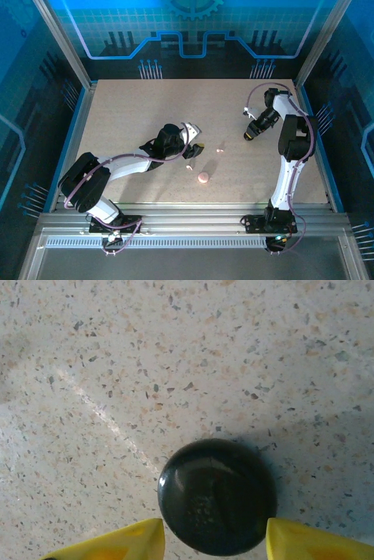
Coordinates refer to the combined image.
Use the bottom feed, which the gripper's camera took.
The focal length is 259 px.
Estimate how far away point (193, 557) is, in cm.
13.1
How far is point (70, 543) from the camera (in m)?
0.155
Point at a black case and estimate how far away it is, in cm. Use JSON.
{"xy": [217, 496], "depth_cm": 9.3}
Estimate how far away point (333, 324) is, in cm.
8.9
